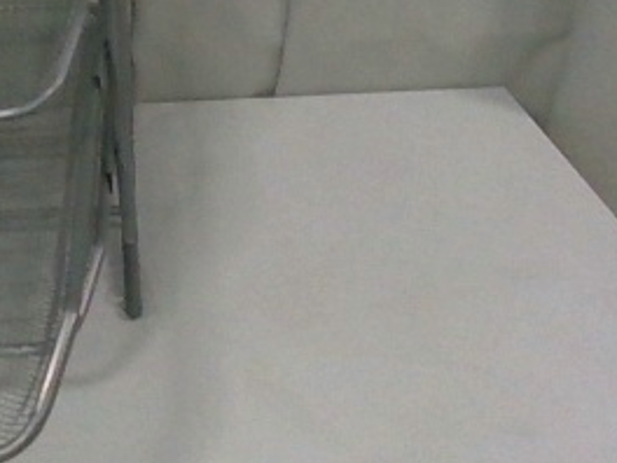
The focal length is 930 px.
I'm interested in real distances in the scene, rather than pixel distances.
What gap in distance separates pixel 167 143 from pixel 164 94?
67mm

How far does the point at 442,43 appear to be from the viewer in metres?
0.761

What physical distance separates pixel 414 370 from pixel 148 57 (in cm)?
34.3

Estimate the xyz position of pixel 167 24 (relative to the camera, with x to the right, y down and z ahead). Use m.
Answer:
(-0.108, -0.158, 0.697)

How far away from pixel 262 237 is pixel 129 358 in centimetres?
13.9

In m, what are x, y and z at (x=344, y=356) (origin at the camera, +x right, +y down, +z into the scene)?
(0.017, 0.066, 0.508)

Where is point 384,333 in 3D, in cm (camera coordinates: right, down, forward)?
(3.9, 5.5, 52.7)

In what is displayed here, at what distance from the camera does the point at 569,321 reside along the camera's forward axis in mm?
548

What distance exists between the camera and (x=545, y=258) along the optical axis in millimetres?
598

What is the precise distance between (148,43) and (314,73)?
13.6cm

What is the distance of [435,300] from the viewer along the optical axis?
0.555 metres

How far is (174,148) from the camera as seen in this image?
68.2 centimetres

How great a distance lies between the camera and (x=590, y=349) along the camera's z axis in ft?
1.732

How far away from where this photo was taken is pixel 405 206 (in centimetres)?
63.9

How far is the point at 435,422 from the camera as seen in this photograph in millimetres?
474

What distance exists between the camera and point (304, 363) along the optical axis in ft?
1.645

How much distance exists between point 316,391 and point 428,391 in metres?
0.056

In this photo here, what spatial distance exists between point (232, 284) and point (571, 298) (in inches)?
7.61
